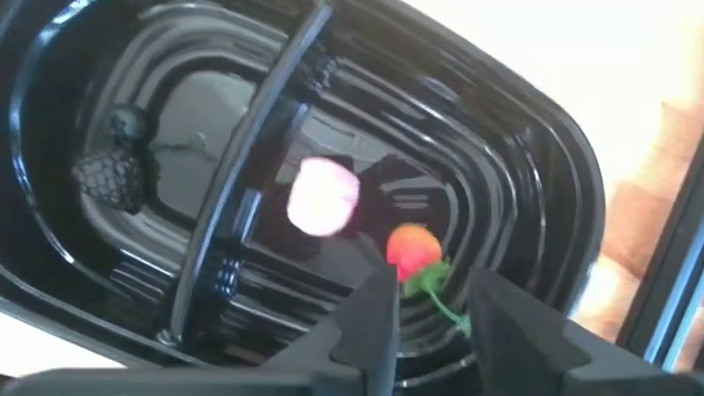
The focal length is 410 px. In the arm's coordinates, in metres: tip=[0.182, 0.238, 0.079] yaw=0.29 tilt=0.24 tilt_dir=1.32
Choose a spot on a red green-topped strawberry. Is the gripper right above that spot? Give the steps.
Red green-topped strawberry: at (414, 251)
Going straight down, the gripper lands at: (398, 222)
Offset right in the image ≈ 0.005 m
Offset up in the image ≈ -0.011 m
Image right, in the arm's axes = (cos(yaw), sin(yaw)) = (cos(0.29), sin(0.29)) = (0.958, 0.286)
Image up, in the arm's axes = (-sin(yaw), cos(yaw)) = (-0.286, 0.958)
Move = offset right × image right + offset up × image up = 0.005 × (0.958, 0.286) + (-0.011) × (-0.286, 0.958) = (0.008, -0.009) m
Target = tip + move = (0.182, 0.238) + (0.008, -0.009) = (0.190, 0.229) m
Distance to move = √(0.008² + (-0.009)²) = 0.012 m
Lined up (within 0.02 m)? 0.012 < 0.02, so yes
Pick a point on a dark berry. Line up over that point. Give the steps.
Dark berry: at (112, 172)
Going straight down, the gripper lands at: (398, 222)
Offset right in the image ≈ -0.116 m
Offset up in the image ≈ 0.025 m
Image right, in the arm's axes = (cos(yaw), sin(yaw)) = (cos(0.29), sin(0.29)) = (0.958, 0.286)
Image up, in the arm's axes = (-sin(yaw), cos(yaw)) = (-0.286, 0.958)
Move = offset right × image right + offset up × image up = -0.116 × (0.958, 0.286) + 0.025 × (-0.286, 0.958) = (-0.118, -0.009) m
Target = tip + move = (0.182, 0.238) + (-0.118, -0.009) = (0.064, 0.229) m
Distance to move = √((-0.118)² + (-0.009)²) = 0.118 m
Lined up before the move (within 0.02 m)? 0.118 ≥ 0.02, so no
